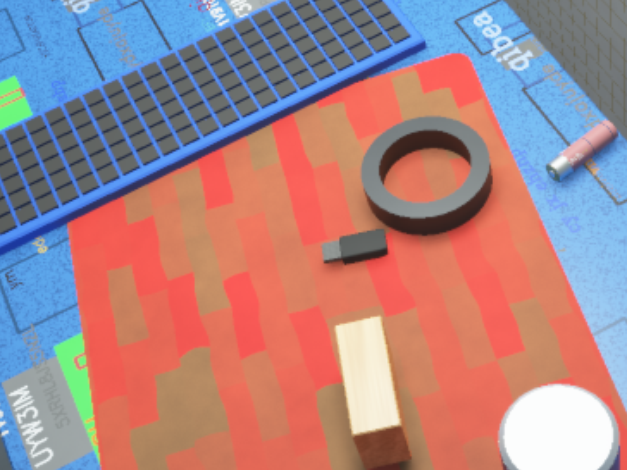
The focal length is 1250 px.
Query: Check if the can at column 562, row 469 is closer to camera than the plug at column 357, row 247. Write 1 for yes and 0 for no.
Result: 1
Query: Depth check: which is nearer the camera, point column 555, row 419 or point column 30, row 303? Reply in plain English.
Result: From the camera's viewpoint, the closer of point column 555, row 419 and point column 30, row 303 is point column 555, row 419.
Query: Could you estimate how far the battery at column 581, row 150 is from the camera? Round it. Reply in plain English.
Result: From the viewpoint of this photo, the battery at column 581, row 150 is 100 centimetres away.
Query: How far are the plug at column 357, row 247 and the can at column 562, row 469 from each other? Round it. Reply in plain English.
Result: A string stretched from the plug at column 357, row 247 to the can at column 562, row 469 would measure 31 centimetres.
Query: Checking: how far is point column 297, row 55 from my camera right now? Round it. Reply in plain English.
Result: In this image, the depth of point column 297, row 55 is roughly 113 centimetres.
